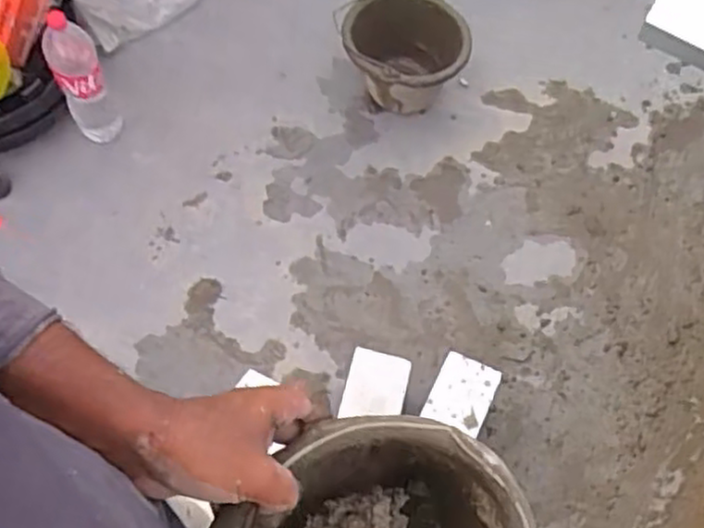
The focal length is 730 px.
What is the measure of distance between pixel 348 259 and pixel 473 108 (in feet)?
1.504

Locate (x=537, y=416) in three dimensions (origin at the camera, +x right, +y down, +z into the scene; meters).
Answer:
(0.351, 0.287, 1.334)

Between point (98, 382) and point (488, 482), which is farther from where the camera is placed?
point (488, 482)

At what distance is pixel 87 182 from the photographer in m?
1.532

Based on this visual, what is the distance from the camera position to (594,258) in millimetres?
1489

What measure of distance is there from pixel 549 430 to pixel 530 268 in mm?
339

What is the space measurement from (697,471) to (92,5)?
4.857 ft

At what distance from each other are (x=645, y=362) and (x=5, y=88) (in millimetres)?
1361

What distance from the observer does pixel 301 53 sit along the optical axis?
1.697m

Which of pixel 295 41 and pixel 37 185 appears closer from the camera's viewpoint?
pixel 37 185

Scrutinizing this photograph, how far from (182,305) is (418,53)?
72.3cm

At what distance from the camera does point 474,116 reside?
1643 millimetres

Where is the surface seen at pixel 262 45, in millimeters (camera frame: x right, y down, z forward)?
(-189, -471, 1701)

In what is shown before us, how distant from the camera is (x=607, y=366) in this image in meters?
1.386

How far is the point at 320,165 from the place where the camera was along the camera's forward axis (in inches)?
62.93

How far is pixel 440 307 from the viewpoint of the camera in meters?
1.447

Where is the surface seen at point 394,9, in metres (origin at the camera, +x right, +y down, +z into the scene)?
(0.094, -0.519, 1.581)

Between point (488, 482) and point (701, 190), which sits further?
point (701, 190)

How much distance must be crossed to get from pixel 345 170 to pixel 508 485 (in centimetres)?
112.0

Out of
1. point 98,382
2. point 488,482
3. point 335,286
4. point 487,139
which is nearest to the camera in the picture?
point 98,382

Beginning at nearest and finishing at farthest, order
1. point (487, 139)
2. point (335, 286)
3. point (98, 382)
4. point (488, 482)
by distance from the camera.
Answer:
point (98, 382) < point (488, 482) < point (335, 286) < point (487, 139)

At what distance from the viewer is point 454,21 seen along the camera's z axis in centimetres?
154.6

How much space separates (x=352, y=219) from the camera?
1528 mm
